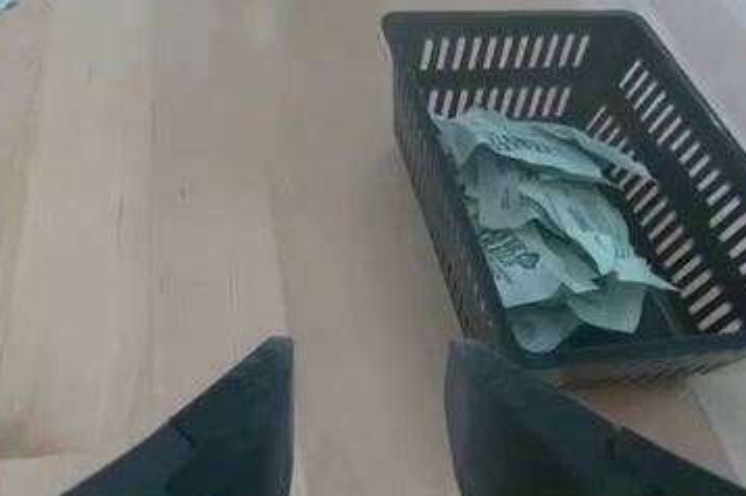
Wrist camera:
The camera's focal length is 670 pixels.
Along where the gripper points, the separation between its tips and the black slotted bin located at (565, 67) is 0.205 metres.
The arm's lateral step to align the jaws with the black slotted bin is 0.099 metres right.
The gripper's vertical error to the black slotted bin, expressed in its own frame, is 0.035 metres up.
